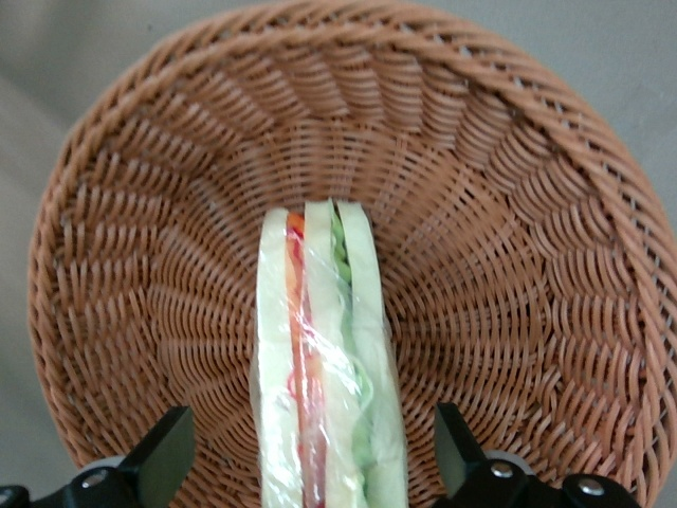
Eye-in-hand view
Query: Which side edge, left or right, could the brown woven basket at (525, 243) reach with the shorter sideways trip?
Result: right
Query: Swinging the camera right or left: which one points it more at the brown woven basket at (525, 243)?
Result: right
